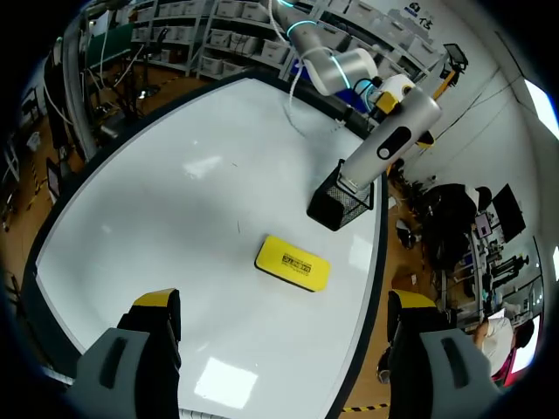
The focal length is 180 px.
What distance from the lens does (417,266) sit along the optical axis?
1.592 meters

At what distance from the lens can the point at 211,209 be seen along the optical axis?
0.904 ft

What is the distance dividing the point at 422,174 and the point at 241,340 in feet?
9.812

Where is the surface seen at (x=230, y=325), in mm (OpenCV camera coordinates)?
(-72, 149, 206)

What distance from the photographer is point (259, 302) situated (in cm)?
23.6

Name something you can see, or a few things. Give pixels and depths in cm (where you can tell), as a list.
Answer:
- whiteboard (175, 202): 25.6 cm
- black mesh holder (338, 203)
- grey inspection probe (388, 148): 19.6 cm
- yellow eraser (293, 263): 25.5 cm

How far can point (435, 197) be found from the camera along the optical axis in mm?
1244

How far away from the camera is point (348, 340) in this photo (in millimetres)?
246

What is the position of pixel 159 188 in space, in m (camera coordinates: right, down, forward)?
(-0.207, -0.041, 0.254)

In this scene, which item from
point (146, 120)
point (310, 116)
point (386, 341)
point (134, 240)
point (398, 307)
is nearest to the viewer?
point (398, 307)

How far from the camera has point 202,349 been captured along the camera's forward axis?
17.4 centimetres

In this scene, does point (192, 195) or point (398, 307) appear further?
point (192, 195)

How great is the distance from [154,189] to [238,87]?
1.487 feet

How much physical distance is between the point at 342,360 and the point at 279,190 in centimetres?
33.1

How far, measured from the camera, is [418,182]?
7.416 feet

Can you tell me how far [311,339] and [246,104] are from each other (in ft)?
1.869

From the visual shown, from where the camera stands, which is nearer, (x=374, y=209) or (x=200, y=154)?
(x=200, y=154)

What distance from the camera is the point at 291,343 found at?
0.219 m
